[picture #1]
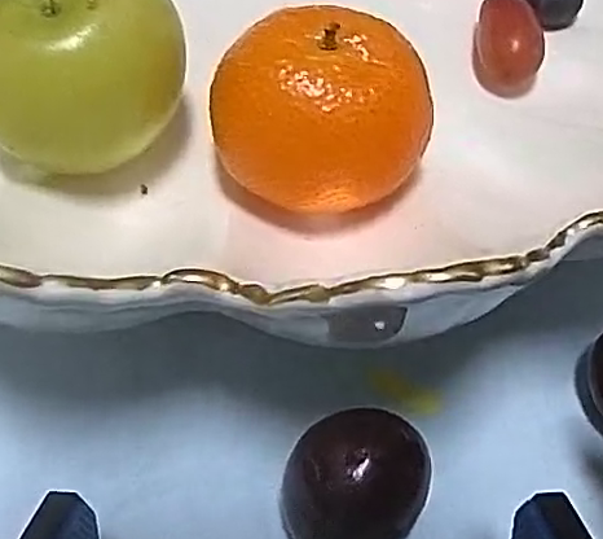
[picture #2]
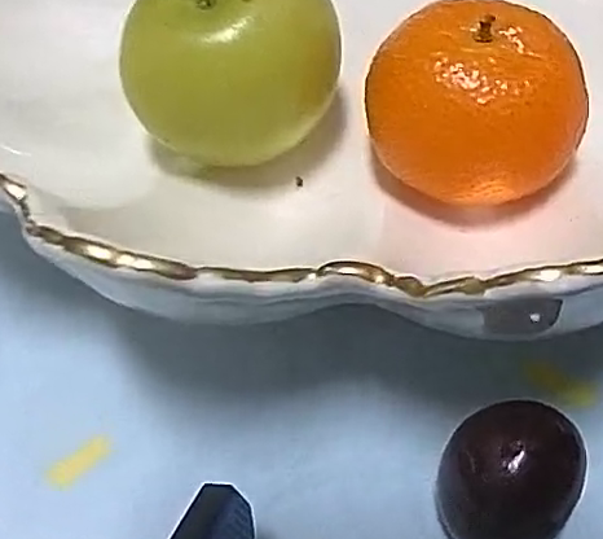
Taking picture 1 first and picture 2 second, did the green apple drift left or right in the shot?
Right.
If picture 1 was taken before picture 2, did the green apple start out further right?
No.
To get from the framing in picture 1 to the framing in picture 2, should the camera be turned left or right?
Left.
